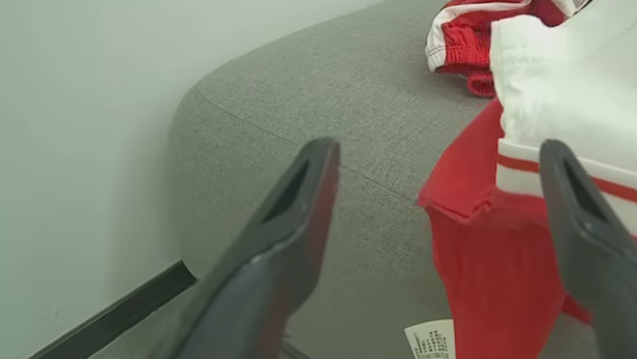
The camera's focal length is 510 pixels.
> What's the camera's distance to pixel [87, 101], in inches? No need to be exact.
21
> distance camera pixel [573, 203]
(in inches) No need to be exact.
4
> How far is pixel [12, 296] away from pixel [573, 203], in inches? No need to be exact.
24
> Roughly how far is pixel [87, 101] from pixel [32, 140] in the actual scene, in inches? No need to be exact.
2
> camera to pixel [110, 129] distance pls
(in inches) No need to be exact.
23
> I want to know how far pixel [616, 151] is from the camera. (in inches) No need to be exact.
5
